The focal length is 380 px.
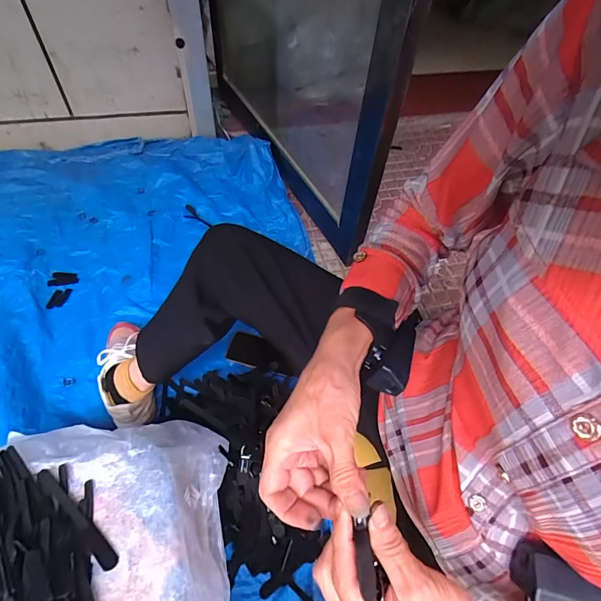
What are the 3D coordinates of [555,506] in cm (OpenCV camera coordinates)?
(13.8, 11.2, 20.4)

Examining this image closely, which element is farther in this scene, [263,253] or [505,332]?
[263,253]

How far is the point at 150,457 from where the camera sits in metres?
0.484

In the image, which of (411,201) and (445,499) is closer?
(445,499)

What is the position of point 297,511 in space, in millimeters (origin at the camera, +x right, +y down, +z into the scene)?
(-2, 145, 257)

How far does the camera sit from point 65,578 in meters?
0.394

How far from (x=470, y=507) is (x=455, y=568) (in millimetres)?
64

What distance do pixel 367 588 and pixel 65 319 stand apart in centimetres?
89.1

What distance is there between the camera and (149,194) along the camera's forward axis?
1129 millimetres

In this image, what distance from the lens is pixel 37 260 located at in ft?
3.155

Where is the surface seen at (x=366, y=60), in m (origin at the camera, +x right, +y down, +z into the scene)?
(0.260, -0.951, 1.487)

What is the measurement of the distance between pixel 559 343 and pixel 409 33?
21.23 inches

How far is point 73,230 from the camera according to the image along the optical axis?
40.94 inches

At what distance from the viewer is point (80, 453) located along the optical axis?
484 millimetres

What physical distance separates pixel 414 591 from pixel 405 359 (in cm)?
16.5

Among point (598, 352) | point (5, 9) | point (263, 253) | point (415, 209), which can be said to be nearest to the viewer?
point (598, 352)

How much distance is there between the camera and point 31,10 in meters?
0.906

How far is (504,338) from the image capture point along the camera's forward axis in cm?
22.1

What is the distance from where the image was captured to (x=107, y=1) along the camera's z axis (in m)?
0.948

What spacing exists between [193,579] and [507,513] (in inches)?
13.64

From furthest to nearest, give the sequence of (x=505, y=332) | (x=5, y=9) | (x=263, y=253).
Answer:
(x=5, y=9) > (x=263, y=253) > (x=505, y=332)

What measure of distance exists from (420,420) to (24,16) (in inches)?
49.26

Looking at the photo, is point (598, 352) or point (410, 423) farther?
point (410, 423)
